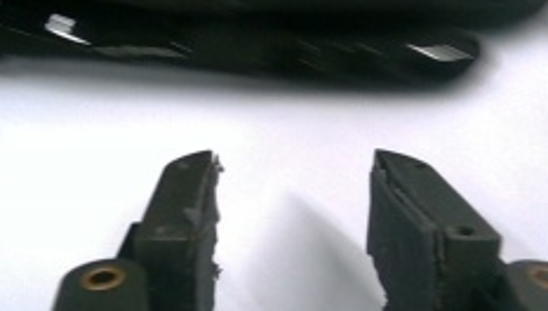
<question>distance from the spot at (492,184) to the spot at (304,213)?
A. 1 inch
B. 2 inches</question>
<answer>B</answer>
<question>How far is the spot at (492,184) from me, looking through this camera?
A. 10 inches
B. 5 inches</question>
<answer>B</answer>
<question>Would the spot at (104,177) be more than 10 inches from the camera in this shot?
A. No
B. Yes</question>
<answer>A</answer>
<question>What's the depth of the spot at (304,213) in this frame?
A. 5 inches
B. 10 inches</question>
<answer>A</answer>
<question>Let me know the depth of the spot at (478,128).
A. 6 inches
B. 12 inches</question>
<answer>A</answer>
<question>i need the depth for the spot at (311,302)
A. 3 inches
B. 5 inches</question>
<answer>B</answer>
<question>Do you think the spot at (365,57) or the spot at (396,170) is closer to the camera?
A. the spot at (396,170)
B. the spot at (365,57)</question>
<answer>A</answer>
